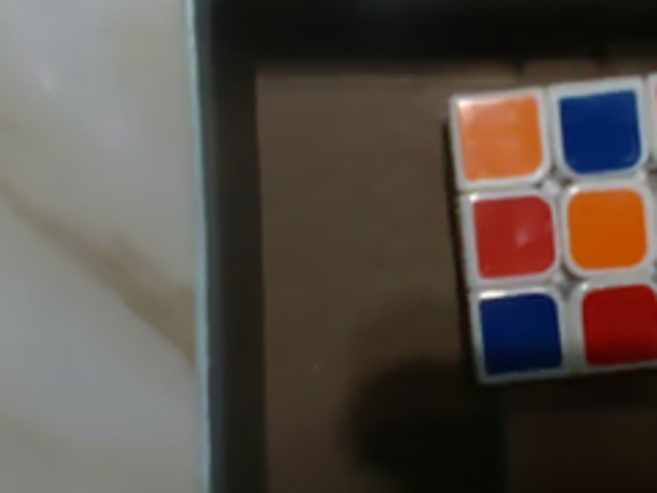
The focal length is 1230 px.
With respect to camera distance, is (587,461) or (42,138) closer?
(587,461)

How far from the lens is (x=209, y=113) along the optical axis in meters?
0.230

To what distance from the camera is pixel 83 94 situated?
0.292 m

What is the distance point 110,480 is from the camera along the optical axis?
300mm

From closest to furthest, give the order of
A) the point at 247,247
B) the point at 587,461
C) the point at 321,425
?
the point at 587,461 < the point at 247,247 < the point at 321,425

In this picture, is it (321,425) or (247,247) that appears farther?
(321,425)

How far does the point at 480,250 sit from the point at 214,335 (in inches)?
2.02

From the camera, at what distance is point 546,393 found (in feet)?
0.763

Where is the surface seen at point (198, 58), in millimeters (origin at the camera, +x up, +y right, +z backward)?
(33, -22, -223)

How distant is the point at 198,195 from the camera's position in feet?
0.721

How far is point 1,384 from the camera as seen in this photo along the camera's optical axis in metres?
0.299

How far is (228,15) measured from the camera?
24.2 cm

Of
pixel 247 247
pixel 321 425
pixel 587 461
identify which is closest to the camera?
pixel 587 461

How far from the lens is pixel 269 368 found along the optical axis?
29.2 cm

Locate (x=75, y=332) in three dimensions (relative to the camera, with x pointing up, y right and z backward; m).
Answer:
(-0.020, -0.058, -0.297)

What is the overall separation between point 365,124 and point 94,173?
63 mm

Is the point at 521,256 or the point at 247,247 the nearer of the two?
the point at 521,256

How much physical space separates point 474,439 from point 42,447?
101 millimetres

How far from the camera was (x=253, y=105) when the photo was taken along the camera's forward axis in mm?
285

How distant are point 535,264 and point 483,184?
0.018 metres

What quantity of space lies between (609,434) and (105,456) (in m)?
0.128

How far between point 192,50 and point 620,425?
103 mm

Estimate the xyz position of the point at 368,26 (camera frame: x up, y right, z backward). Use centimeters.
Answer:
(5.0, 0.9, -28.3)
